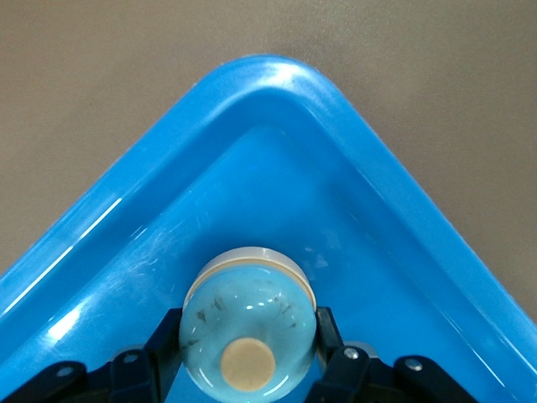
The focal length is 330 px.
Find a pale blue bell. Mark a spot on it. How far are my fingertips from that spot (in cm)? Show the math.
Where the fingertips would meet: at (248, 321), depth ≈ 16.4 cm
Pale blue bell: at (248, 324), depth ≈ 11.8 cm
Ahead = object depth − fingertip depth = 11.8 − 16.4 = -4.6 cm
Right of the fingertips ≈ 0.3 cm
Down from the fingertips ≈ -1.5 cm
Distance = √(ahead² + right² + down²) = √((-4.6)² + 0.3² + (-1.5)²) = 4.8 cm
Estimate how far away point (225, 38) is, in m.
0.149
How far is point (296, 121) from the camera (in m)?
0.135
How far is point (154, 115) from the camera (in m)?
0.154
